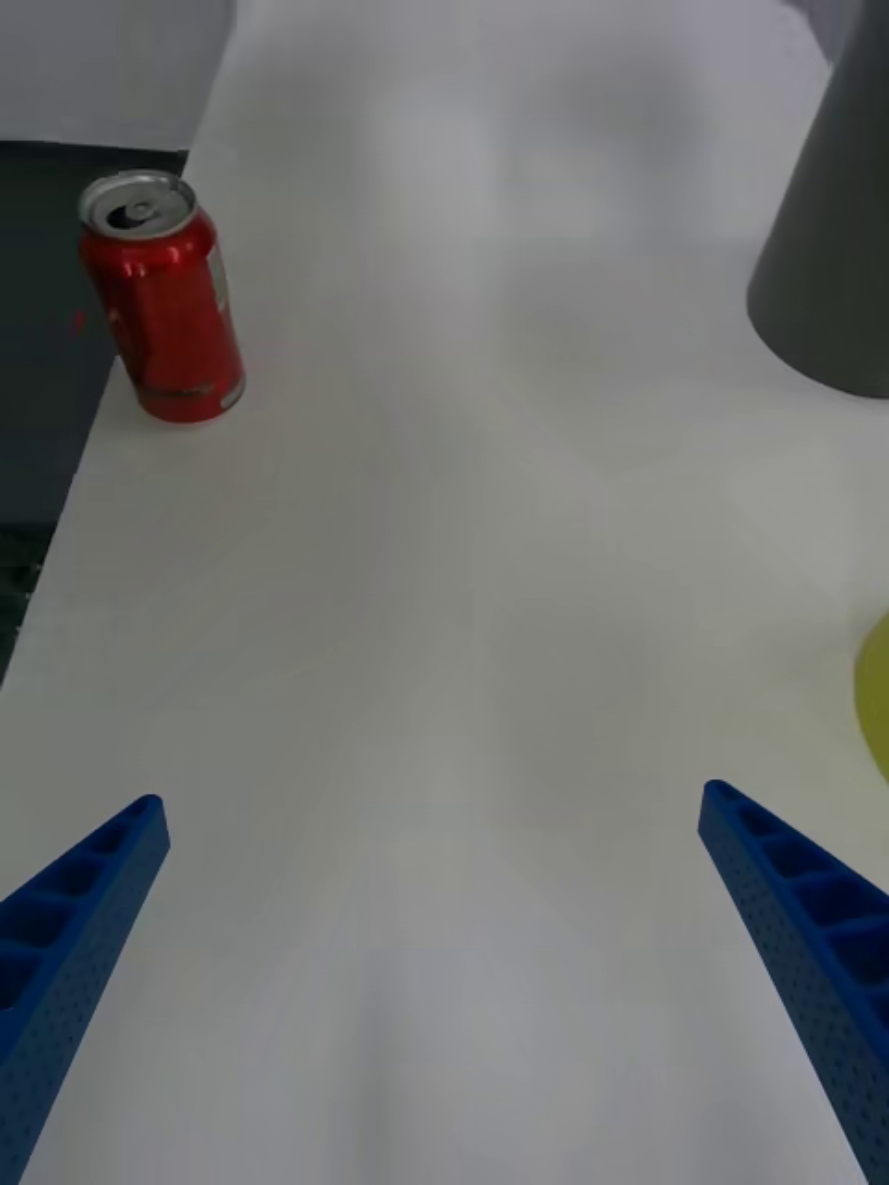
Would you mind estimating how wide the can is? Round it.

6 cm

